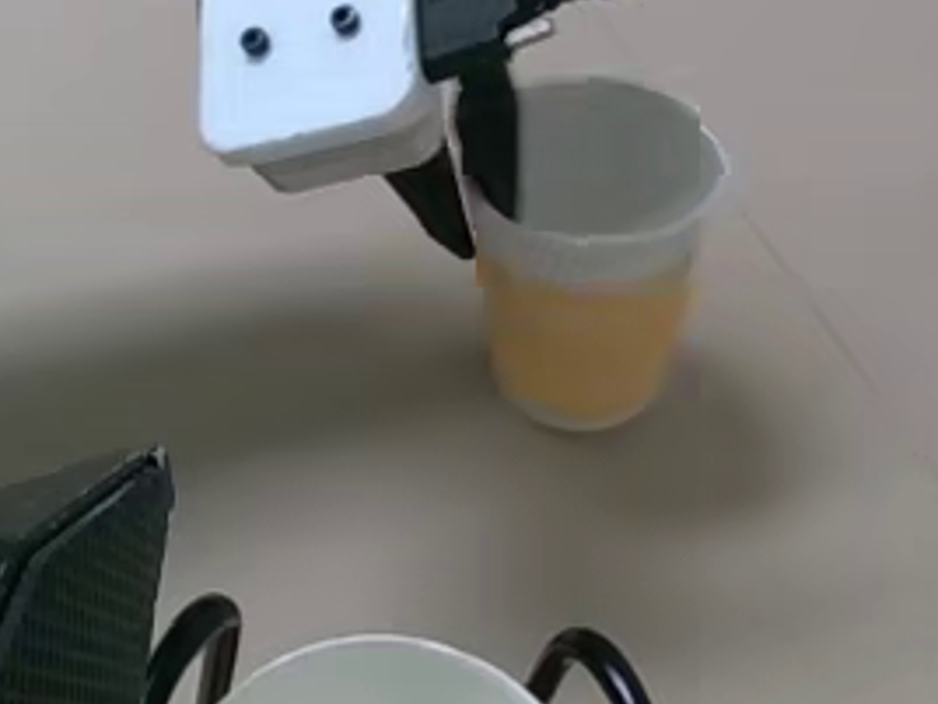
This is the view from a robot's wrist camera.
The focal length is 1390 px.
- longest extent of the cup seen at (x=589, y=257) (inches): 4
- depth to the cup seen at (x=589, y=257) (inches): 14
